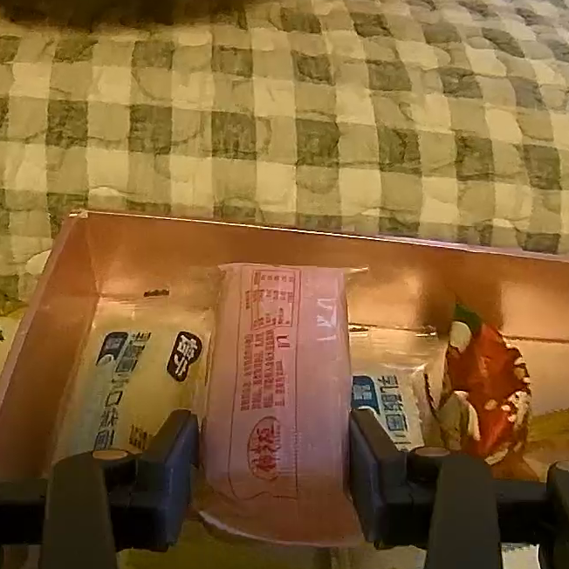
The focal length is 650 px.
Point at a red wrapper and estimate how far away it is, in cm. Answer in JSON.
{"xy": [484, 380], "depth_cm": 19.0}
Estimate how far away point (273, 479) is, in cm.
13.4
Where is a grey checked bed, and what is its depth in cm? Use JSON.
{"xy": [275, 100], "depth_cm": 23.6}
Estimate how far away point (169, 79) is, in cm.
23.3
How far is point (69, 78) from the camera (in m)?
0.229
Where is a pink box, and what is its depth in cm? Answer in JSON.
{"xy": [449, 263], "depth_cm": 21.9}
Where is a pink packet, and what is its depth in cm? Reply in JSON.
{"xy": [277, 380], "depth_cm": 15.1}
